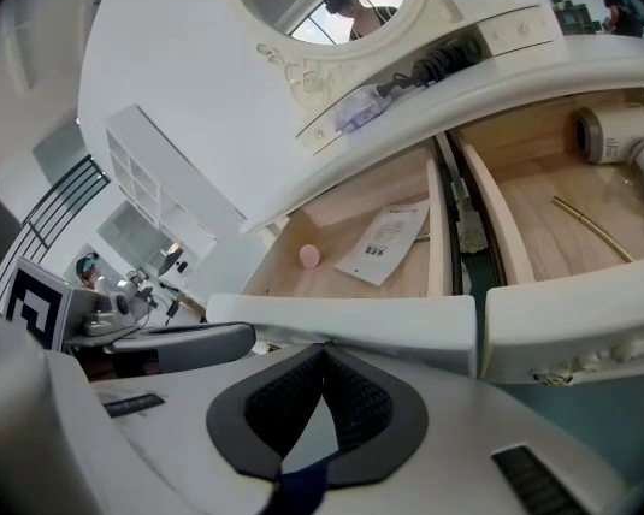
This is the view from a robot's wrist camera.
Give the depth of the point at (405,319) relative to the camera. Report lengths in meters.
Somewhere near 0.092 meters.
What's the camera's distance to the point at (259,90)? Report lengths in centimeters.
It's 48.7 centimeters away.
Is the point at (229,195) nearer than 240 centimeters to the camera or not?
Yep.
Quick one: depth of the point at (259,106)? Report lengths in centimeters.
Depth: 53.8 centimeters.
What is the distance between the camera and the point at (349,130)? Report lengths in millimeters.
The camera is 330 millimeters from the point at (349,130).
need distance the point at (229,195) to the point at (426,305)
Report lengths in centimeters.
Straight line: 124.1 centimeters.
